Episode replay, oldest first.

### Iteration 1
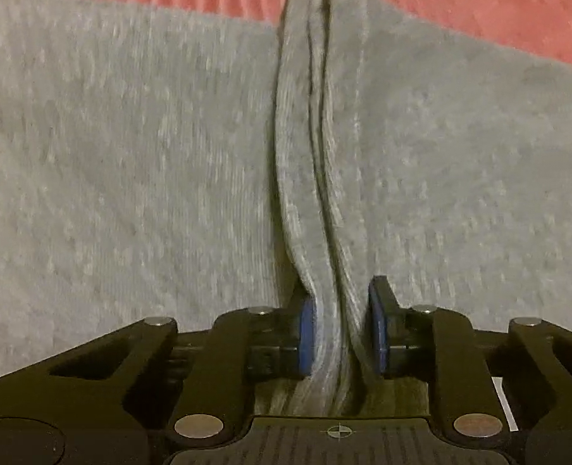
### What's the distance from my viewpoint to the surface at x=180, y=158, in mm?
179 mm.

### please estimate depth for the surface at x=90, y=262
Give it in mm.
159 mm.

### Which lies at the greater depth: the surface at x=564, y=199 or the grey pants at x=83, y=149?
The surface at x=564, y=199.

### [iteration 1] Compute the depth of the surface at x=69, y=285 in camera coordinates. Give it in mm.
154 mm.

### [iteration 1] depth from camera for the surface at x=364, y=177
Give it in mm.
171 mm.


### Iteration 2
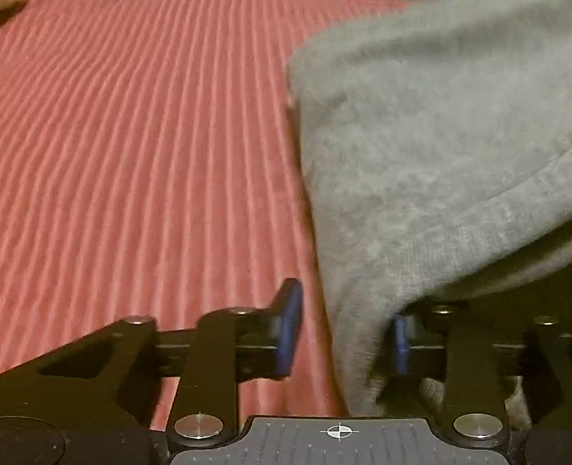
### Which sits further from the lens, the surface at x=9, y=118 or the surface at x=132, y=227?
The surface at x=9, y=118.

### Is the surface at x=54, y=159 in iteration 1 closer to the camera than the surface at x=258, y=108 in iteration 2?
Yes.


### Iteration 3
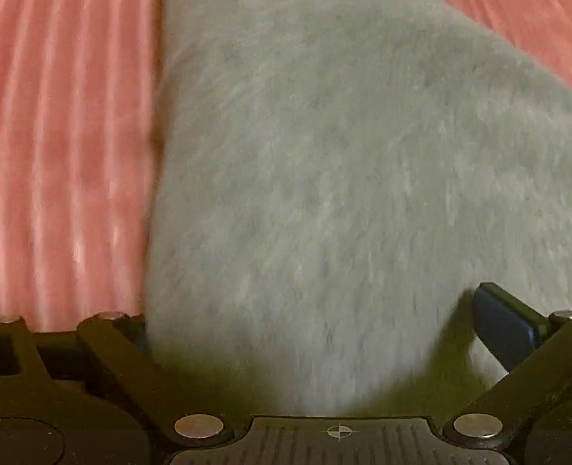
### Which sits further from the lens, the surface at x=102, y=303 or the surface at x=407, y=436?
The surface at x=102, y=303.

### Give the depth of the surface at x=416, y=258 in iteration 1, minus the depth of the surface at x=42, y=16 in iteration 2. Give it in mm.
-336 mm.

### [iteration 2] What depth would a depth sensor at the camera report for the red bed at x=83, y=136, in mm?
334 mm.

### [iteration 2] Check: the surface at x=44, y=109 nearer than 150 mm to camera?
No.

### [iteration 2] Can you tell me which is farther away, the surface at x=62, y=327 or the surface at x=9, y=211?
The surface at x=9, y=211.

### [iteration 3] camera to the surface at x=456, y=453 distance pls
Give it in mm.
59 mm.

